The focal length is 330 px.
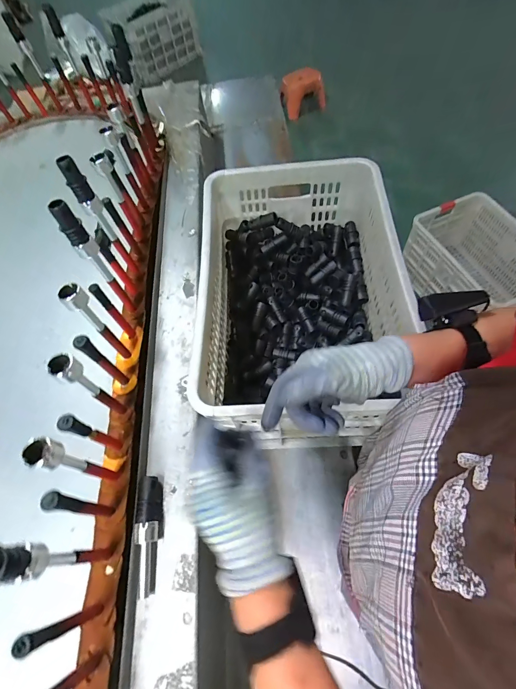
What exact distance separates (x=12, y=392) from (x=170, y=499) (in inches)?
16.38

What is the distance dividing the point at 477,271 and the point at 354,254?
142.2cm

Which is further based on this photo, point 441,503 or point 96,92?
point 96,92

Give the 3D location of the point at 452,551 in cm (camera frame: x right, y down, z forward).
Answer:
(11.9, 12.7, 20.4)

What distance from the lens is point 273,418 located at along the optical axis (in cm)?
34.8

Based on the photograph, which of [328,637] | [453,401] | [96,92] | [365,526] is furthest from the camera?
[96,92]

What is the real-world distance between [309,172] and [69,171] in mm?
496

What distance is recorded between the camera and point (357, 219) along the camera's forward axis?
92.3cm

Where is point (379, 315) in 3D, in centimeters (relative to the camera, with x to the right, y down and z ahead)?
(24.8, -5.9, 67.6)

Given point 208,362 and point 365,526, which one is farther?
point 208,362

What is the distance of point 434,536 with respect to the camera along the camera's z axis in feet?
0.716

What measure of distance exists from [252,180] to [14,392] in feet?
2.254

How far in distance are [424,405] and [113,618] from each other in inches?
18.89

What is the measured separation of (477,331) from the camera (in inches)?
14.67

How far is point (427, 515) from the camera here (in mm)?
231

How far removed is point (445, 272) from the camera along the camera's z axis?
1.559 metres

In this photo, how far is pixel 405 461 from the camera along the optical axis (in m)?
0.285

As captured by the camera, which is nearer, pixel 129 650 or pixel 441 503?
pixel 441 503

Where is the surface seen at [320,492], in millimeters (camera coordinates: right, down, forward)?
(126, 299, 673)

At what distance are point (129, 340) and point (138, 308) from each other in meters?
0.078

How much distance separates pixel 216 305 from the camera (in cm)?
64.8

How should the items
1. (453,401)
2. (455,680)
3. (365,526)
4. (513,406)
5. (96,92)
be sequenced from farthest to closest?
1. (96,92)
2. (365,526)
3. (453,401)
4. (513,406)
5. (455,680)

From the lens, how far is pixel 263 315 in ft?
2.610
